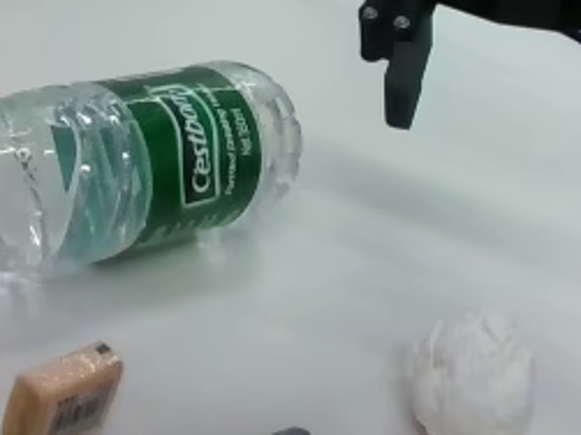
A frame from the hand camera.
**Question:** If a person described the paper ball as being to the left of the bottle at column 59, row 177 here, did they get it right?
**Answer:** No

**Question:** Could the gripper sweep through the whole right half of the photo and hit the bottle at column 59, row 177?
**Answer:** No

